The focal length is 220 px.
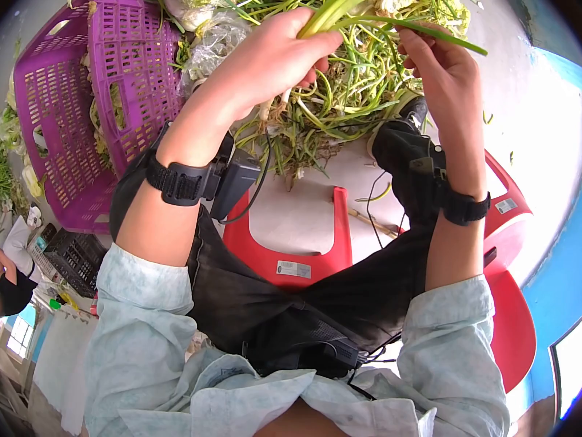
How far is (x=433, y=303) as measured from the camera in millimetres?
232

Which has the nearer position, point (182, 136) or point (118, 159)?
point (182, 136)

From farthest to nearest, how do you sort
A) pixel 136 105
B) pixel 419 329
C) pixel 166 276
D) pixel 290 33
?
pixel 136 105, pixel 419 329, pixel 166 276, pixel 290 33

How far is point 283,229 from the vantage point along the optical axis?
3.142ft

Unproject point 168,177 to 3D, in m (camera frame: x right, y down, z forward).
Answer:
(-0.095, -0.033, 0.153)

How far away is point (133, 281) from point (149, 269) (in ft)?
0.071

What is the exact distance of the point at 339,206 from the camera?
0.739 m

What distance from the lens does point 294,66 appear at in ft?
0.465

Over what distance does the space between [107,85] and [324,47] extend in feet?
1.313

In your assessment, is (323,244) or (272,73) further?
(323,244)

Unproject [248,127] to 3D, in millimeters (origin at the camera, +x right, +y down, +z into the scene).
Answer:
(-136, -300, 687)

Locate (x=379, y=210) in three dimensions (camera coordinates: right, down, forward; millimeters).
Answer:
(379, -34, 904)

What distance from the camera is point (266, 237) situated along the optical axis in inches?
38.40

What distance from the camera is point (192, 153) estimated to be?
156 mm

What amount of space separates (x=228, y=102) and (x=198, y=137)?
0.035 metres

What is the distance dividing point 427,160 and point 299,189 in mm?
633

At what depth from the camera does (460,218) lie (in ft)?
0.612

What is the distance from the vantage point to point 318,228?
950 millimetres

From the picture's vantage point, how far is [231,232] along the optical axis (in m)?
0.574

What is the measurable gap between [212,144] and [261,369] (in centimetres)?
33.6

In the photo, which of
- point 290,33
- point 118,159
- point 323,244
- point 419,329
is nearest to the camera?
point 290,33

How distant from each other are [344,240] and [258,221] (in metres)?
0.411

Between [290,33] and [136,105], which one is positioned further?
[136,105]
